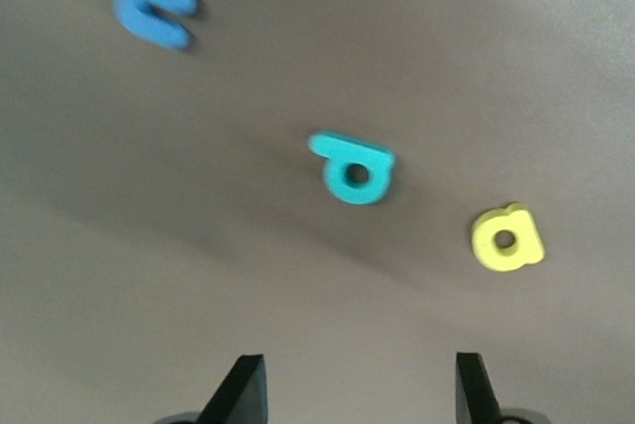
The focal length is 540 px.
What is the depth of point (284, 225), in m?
0.230
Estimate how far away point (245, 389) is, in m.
0.137
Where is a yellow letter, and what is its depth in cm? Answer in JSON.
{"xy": [516, 218], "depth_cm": 21.2}
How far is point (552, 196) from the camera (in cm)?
21.3
